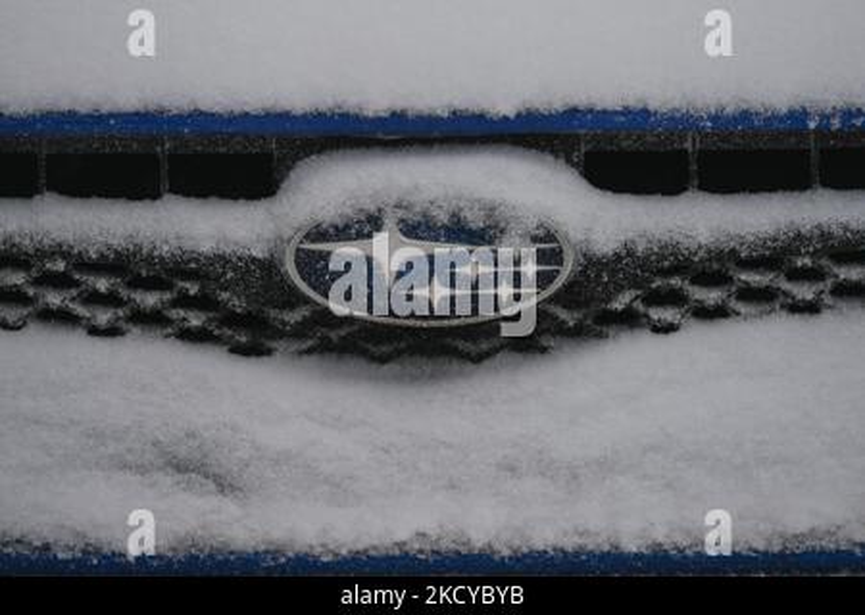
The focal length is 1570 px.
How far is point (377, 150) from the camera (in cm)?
79.5
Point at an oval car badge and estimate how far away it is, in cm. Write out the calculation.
Pixel: (425, 270)
Edge pixels: (283, 266), (571, 266)
Span in pixels = 571 - 283 = 288 px
Real span ≈ 14.5 cm
Depth = focal length * real span / span in pixels = 1570 * 14.5 / 288 = 79.0 cm
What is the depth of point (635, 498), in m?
0.789
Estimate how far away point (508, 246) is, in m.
0.789
